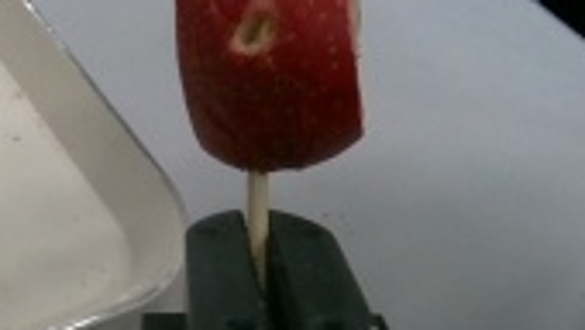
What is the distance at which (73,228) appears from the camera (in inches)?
7.11

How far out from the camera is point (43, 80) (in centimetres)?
20.5

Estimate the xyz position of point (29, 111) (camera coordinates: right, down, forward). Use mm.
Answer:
(-74, -15, 203)

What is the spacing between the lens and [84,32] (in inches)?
9.74

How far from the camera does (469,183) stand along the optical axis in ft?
0.934

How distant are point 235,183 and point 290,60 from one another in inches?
5.68

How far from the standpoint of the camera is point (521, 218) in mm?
283

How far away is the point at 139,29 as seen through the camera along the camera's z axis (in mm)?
263

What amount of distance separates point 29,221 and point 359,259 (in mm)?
99

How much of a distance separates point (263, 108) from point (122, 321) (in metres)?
0.101

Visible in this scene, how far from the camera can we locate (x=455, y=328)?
0.732ft

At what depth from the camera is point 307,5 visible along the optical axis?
83 millimetres

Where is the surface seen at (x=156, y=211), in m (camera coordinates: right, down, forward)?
(-0.034, 0.011, 0.182)

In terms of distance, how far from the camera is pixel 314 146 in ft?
0.297

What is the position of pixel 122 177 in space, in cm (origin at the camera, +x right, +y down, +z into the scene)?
(-4.4, 0.3, 18.9)

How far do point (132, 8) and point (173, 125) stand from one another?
2.46 inches

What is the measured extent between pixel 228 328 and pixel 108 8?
20.8 cm
